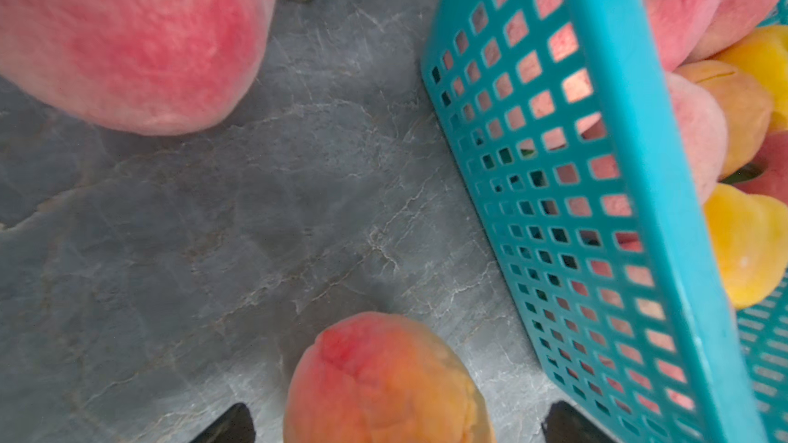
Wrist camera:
(1) Check whether the teal basket near column 715, row 395 sits less than 160 millimeters away from the jaw tips.
Solution: yes
(2) Check whether the orange peach near column 390, row 441 sits less than 27 millimeters away from the jaw tips.
Solution: yes
